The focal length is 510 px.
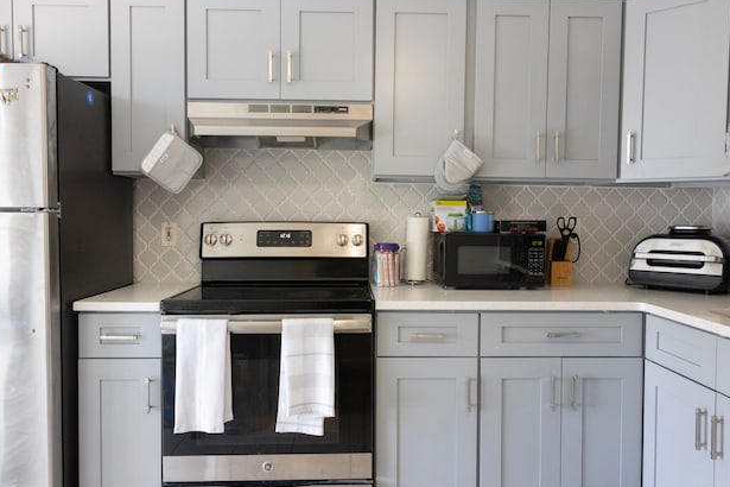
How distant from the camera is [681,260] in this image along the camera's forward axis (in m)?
2.13

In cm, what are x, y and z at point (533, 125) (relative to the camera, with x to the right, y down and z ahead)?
(73, -51, 218)

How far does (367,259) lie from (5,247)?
1.39 metres

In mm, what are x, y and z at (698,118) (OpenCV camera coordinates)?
(1334, -501, 2006)

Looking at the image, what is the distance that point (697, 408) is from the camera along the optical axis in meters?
1.63

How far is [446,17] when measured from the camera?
7.01ft

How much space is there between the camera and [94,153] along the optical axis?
2.04 meters

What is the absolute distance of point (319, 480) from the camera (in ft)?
6.27

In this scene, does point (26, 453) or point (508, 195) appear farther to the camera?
point (508, 195)

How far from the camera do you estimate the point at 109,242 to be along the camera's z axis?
2207 mm

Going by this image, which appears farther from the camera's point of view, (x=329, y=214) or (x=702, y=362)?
(x=329, y=214)

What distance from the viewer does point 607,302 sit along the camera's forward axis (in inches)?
76.3

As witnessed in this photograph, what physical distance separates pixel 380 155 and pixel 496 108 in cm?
54

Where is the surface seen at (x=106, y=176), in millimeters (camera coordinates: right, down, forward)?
(-1093, -284, 2149)

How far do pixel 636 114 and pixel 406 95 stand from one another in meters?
0.98

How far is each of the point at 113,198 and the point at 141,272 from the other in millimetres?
408

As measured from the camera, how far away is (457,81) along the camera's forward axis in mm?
2156

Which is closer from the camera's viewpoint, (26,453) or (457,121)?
(26,453)

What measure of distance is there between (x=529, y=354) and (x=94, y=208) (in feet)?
5.99

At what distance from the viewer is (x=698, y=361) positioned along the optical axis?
163 cm

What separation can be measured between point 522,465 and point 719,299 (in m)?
1.03
